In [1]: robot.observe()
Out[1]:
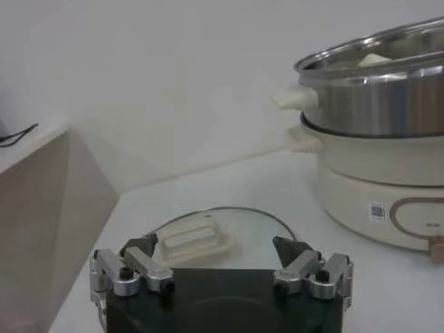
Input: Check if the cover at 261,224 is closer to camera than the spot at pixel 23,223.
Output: yes
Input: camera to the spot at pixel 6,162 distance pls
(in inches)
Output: 18.6
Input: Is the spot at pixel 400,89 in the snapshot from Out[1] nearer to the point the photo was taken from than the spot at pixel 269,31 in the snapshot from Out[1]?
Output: yes
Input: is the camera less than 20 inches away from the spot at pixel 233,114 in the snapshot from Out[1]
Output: no
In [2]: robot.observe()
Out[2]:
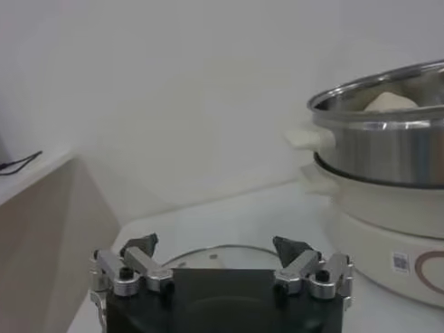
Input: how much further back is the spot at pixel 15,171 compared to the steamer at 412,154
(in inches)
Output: 12.0
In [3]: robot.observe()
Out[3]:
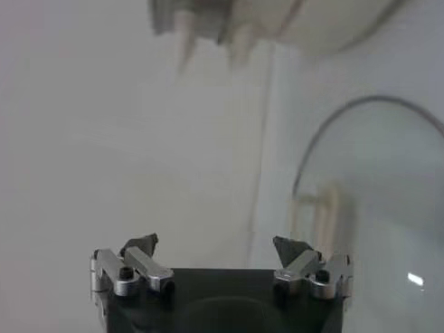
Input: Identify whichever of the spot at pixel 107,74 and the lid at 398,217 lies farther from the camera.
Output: spot at pixel 107,74
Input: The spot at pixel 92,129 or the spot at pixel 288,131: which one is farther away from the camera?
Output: spot at pixel 92,129
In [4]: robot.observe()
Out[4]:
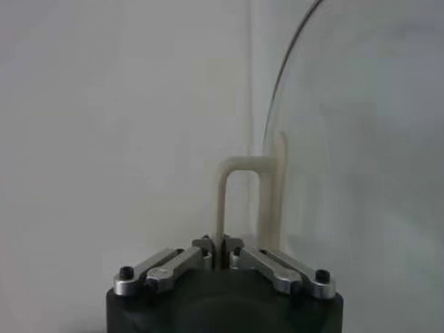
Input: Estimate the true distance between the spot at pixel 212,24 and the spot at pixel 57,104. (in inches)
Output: 10.8
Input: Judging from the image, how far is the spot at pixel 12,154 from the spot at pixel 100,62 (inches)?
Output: 8.0
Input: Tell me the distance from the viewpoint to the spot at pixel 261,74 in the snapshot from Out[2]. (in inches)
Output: 24.7
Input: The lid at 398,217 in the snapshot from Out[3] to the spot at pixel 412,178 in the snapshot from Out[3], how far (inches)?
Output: 1.3
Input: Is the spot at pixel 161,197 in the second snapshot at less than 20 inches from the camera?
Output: no
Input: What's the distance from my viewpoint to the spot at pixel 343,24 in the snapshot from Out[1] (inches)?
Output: 24.2
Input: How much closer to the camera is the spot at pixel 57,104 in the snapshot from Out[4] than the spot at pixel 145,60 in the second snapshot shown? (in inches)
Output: 6.6
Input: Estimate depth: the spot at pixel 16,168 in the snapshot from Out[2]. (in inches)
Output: 23.5
